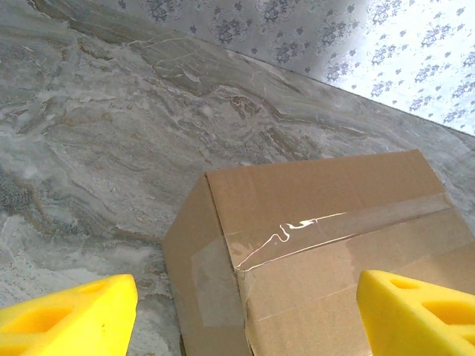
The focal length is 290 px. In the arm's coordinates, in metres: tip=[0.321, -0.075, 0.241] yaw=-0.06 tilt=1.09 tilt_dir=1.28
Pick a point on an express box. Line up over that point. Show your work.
Express box: at (319, 245)
Where the gripper would land: (149, 342)
Offset right in the image ~ 0.077 m
Offset up in the image ~ 0.047 m
Image right, in the arm's axes = (cos(yaw), sin(yaw)) = (cos(-0.06), sin(-0.06)) = (0.998, -0.060)
Image up, in the arm's axes = (-sin(yaw), cos(yaw)) = (0.060, 0.998)
Move = offset right * image right + offset up * image up = 0.077 * (0.998, -0.060) + 0.047 * (0.060, 0.998) = (0.080, 0.042) m
New position = tip + move = (0.321, -0.075) + (0.080, 0.042) = (0.401, -0.033) m
Distance to move = sqrt(0.080**2 + 0.042**2) = 0.090 m
Lined up before the move (within 0.02 m)? 0.090 >= 0.02, so no
